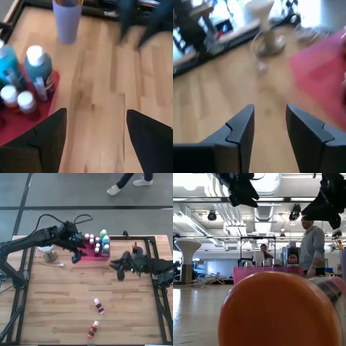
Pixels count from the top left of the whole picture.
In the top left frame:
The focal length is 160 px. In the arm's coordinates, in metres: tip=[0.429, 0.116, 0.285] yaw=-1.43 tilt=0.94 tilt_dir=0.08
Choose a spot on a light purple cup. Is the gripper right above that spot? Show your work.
Light purple cup: at (67, 20)
Spot straight below the gripper: (78, 166)
Error right in the picture ~ -0.041 m
Error up in the picture ~ 0.322 m
Picture right, in the arm's axes = (cos(yaw), sin(yaw)) = (cos(-1.43), sin(-1.43)) = (0.140, -0.990)
Picture up, in the arm's axes = (-sin(yaw), cos(yaw)) = (0.990, 0.140)
Move = error right * picture right + error up * picture up = -0.041 * (0.140, -0.990) + 0.322 * (0.990, 0.140) = (0.313, 0.086) m
Goal = tip + move = (0.429, 0.116) + (0.313, 0.086) = (0.742, 0.202) m
Distance to move = sqrt(0.313**2 + 0.086**2) = 0.325 m
Lined up (within 0.02 m)? 0.325 >= 0.02, so no
